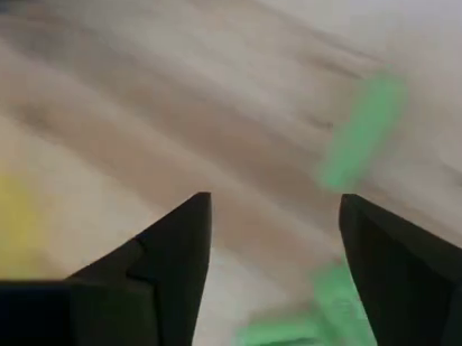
L/R of the green eraser at (360,134) w.r.t. gripper = right
fingertips to the green eraser at (360,134) along approach axis (centimeters) = 6.8
